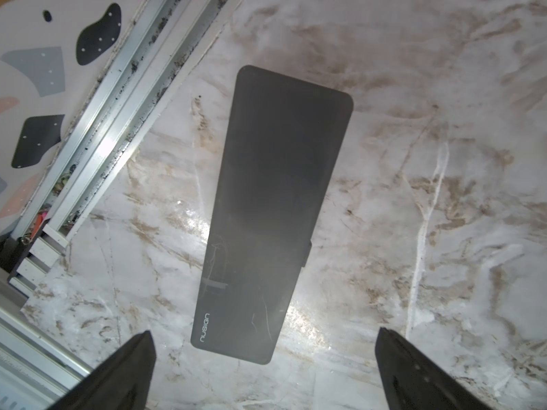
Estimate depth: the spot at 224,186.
5.7 inches
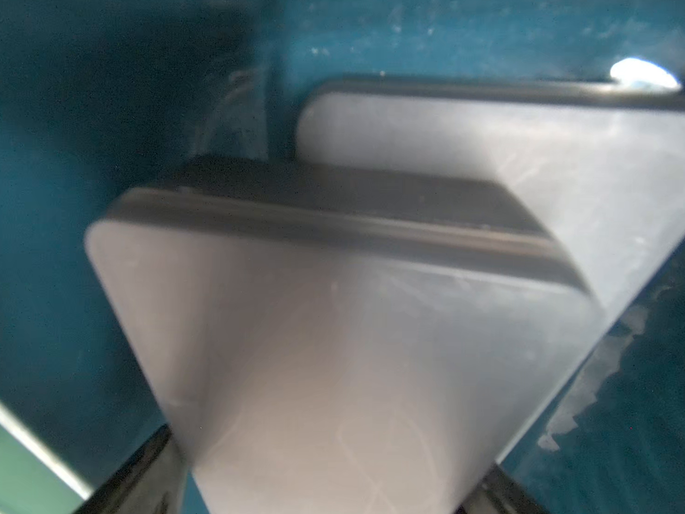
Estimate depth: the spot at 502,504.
2.6 inches
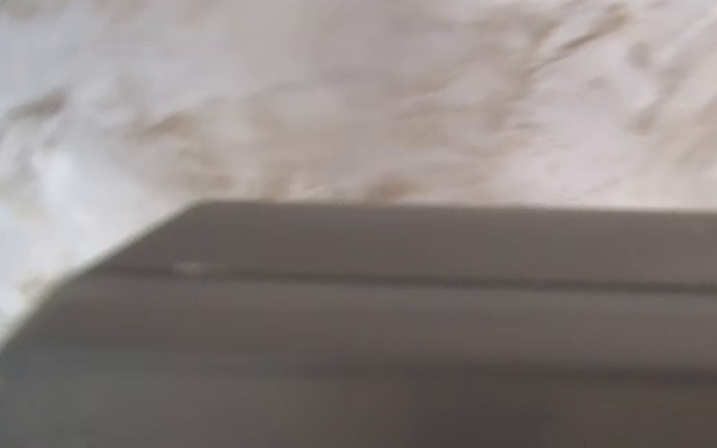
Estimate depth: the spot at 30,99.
6.7 inches
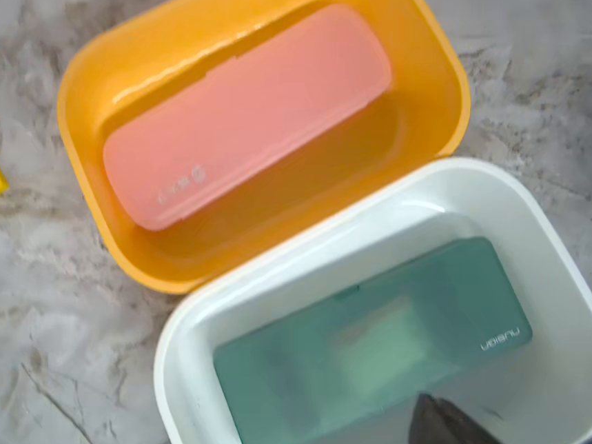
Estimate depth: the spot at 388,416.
13.7 inches
